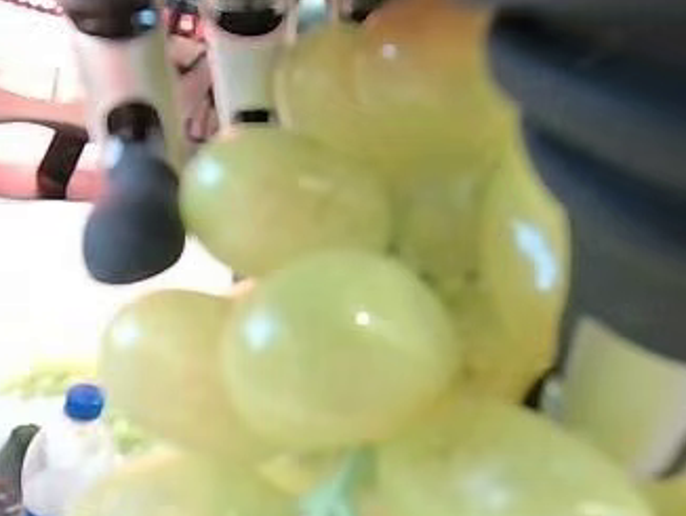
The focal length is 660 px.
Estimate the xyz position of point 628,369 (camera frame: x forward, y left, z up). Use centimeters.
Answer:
(6.8, -2.9, -1.2)

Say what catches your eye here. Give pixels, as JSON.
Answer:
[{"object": "grapes", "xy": [362, 458]}]

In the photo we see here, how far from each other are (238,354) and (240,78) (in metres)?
0.075

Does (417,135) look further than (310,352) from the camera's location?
Yes

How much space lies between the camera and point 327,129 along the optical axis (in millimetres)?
109

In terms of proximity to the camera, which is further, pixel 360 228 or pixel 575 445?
pixel 360 228

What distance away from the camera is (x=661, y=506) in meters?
0.100

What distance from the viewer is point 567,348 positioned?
0.075 m

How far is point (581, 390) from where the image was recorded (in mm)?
76

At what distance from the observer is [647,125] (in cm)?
5.0

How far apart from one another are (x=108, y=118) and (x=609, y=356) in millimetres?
101

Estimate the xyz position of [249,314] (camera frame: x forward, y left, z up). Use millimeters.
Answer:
(82, 12, -7)

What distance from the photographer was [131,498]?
0.288ft

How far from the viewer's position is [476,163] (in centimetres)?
10.4

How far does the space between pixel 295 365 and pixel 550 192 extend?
0.036 metres

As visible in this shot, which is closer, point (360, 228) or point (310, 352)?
point (310, 352)

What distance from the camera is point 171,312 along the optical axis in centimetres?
9.5
